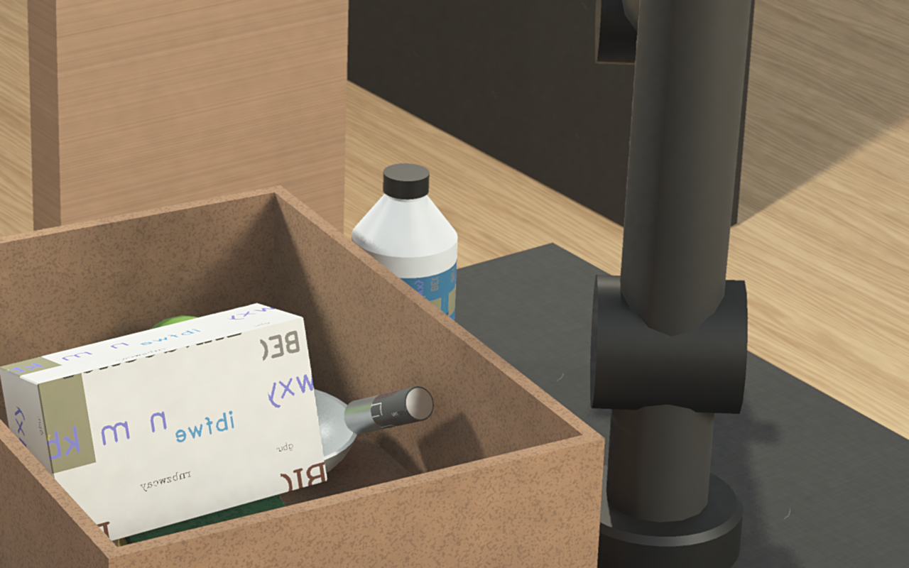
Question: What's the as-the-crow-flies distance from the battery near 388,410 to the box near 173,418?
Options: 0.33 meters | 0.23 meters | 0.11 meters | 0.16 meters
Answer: 0.16 meters

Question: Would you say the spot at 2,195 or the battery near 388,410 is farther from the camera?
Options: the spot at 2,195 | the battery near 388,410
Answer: the spot at 2,195

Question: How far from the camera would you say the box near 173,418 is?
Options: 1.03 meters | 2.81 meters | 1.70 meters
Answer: 1.70 meters

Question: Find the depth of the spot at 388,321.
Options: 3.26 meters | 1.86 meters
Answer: 1.86 meters

